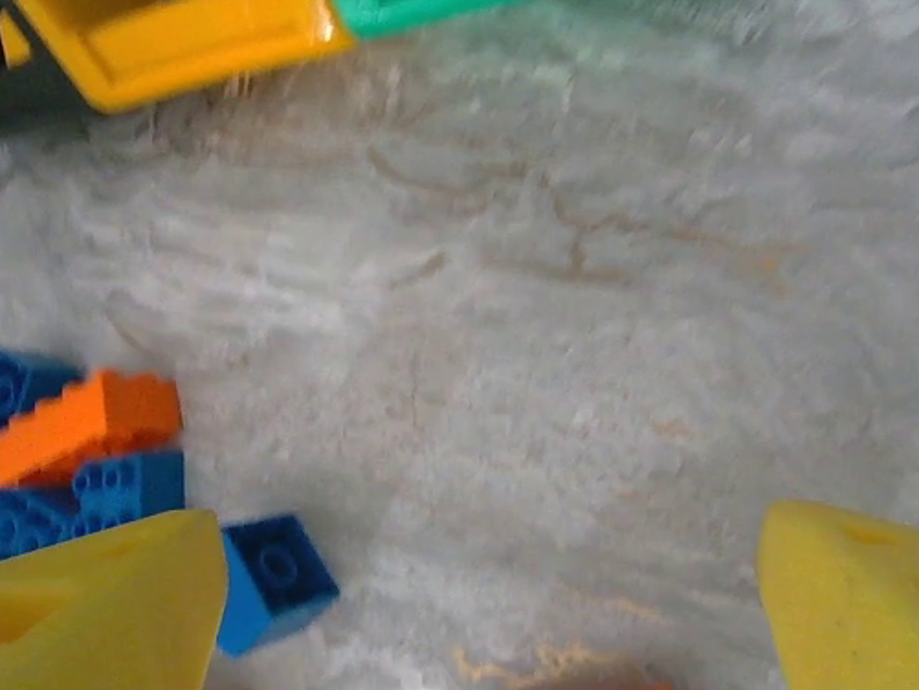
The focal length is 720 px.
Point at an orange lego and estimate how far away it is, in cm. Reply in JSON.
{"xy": [107, 415], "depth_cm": 24.1}
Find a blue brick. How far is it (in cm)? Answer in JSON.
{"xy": [283, 588], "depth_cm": 21.2}
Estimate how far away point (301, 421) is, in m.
0.242
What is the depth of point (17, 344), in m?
0.321
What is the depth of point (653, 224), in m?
0.199
